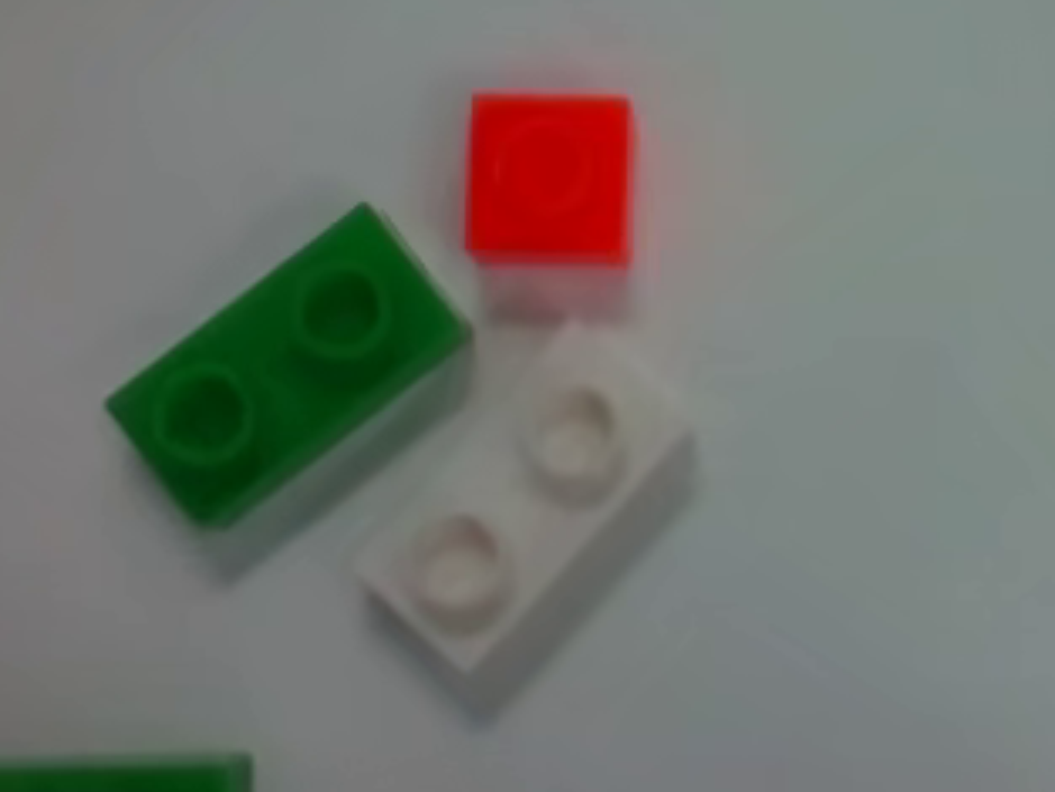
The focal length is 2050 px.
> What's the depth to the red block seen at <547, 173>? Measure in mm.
Around 195 millimetres.
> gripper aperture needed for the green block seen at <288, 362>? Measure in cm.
Just about 1.6 centimetres.
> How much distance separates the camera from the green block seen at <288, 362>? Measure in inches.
The green block seen at <288, 362> sits about 7.6 inches away.
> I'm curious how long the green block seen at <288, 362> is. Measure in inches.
That's around 1.2 inches.
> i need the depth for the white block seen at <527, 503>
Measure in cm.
The camera is 19.0 centimetres from the white block seen at <527, 503>.
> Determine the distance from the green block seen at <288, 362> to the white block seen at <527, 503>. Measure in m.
Around 0.026 metres.
